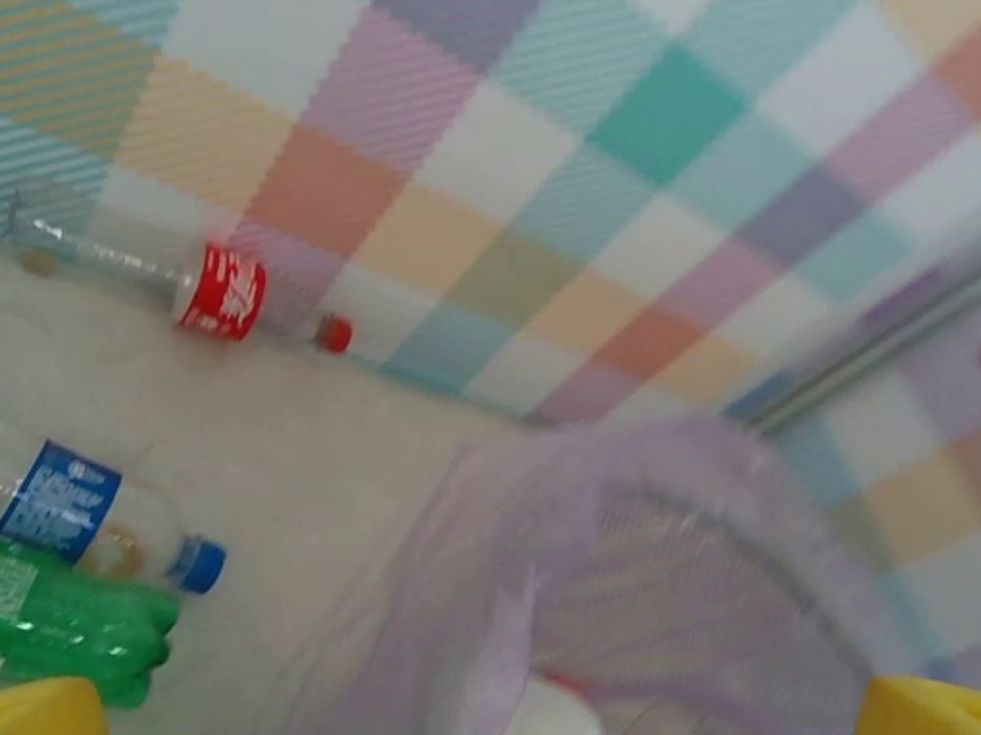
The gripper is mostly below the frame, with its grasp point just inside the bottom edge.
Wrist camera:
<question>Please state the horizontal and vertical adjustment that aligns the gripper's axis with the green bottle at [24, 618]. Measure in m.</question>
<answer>Left by 0.200 meters, down by 0.146 meters.</answer>
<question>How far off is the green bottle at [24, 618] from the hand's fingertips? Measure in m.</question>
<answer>0.315 meters.</answer>
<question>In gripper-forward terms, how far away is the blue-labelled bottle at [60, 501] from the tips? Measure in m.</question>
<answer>0.252 meters.</answer>
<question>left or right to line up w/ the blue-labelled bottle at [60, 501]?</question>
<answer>Left.</answer>
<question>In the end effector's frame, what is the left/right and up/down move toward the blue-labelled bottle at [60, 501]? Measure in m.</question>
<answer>Left by 0.205 meters, down by 0.120 meters.</answer>
